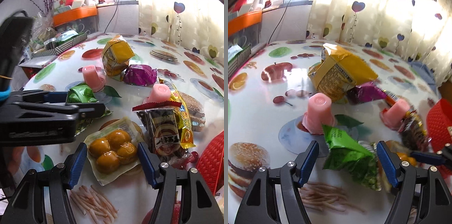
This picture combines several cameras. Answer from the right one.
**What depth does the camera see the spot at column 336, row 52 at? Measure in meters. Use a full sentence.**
The range from the camera to the spot at column 336, row 52 is 0.132 m.

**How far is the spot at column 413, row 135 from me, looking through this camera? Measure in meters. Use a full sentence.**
From the viewpoint of this photo, the spot at column 413, row 135 is 0.131 m away.

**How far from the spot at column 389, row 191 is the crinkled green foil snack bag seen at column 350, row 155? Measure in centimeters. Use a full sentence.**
The straight-line distance between the crinkled green foil snack bag seen at column 350, row 155 and the spot at column 389, row 191 is 8.7 cm.

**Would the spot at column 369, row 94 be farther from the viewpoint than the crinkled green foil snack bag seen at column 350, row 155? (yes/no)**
yes

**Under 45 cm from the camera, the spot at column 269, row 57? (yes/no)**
yes

